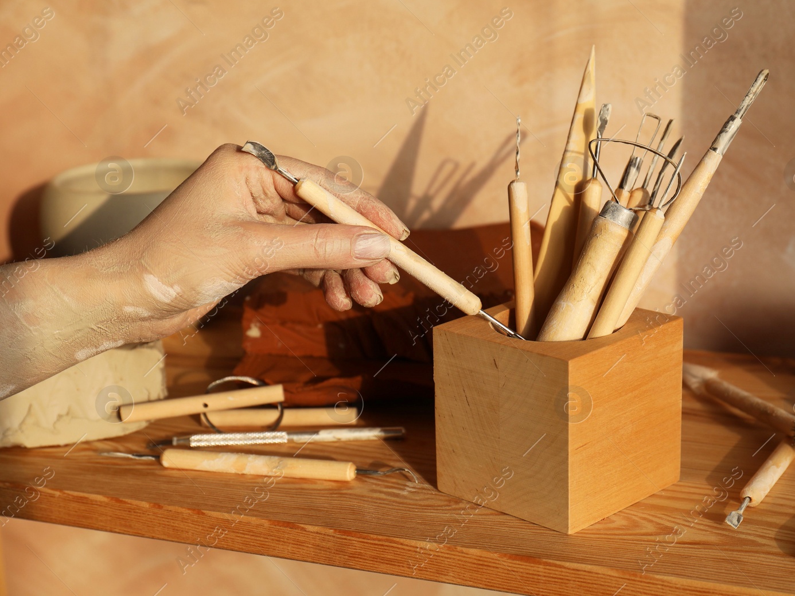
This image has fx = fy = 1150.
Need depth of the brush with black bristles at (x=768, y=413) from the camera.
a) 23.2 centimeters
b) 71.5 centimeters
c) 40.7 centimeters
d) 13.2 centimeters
b
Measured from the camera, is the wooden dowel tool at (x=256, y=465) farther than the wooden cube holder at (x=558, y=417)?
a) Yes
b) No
a
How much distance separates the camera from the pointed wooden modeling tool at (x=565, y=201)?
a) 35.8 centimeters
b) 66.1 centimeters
b
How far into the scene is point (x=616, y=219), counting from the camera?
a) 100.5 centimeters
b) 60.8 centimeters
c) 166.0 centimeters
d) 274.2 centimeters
b
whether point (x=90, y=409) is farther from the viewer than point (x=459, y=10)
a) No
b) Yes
a
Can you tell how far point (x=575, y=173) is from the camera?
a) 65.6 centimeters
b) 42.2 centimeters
a
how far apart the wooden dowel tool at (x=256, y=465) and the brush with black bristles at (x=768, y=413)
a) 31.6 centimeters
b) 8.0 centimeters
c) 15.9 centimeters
a
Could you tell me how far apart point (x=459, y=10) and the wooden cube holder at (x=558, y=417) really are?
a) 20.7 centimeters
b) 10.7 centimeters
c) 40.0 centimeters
c
